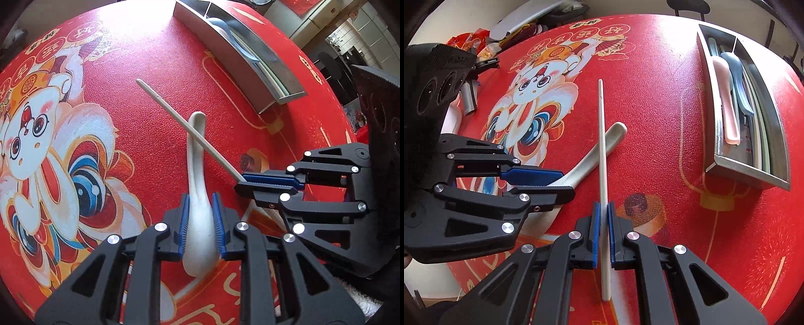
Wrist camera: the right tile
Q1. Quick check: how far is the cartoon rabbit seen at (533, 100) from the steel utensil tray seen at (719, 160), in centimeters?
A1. 25.1

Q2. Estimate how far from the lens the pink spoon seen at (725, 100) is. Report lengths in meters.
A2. 0.122

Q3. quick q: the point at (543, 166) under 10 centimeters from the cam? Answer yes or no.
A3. no

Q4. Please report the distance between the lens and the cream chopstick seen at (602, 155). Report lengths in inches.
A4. 5.3

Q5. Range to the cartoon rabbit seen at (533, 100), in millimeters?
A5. 213

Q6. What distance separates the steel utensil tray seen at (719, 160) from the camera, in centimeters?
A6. 8.2

